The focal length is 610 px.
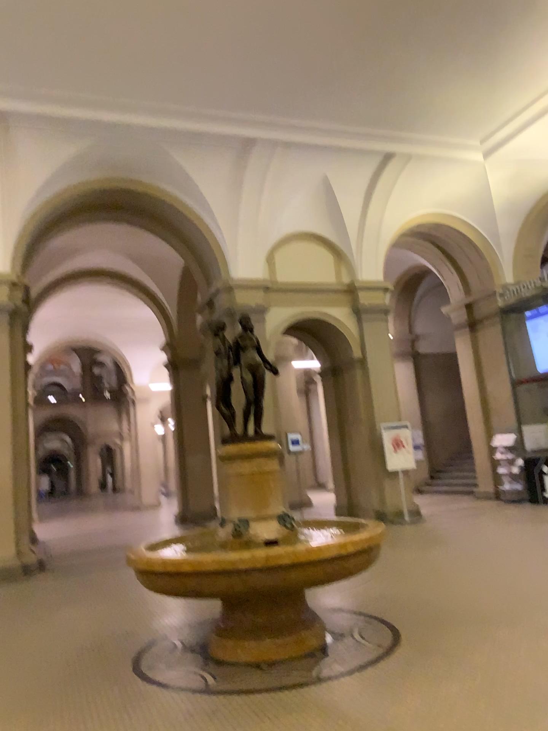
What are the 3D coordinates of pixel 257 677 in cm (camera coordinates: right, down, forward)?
(-10, 201, 382)

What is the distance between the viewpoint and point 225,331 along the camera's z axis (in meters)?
4.83

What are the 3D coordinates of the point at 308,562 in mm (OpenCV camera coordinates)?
(221, 1276, 3777)

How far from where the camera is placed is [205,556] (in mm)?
3713

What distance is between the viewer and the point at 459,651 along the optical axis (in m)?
3.81

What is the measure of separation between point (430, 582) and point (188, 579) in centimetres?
221

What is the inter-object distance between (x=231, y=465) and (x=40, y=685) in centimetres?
188

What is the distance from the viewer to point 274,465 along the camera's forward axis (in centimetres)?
470

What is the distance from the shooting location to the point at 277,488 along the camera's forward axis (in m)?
4.72

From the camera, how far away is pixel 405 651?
12.8 ft

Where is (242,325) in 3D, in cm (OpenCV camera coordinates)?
(-24, -26, 488)

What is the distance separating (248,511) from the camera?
15.3 feet

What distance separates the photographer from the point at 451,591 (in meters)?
4.72

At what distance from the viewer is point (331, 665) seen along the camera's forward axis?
387 cm
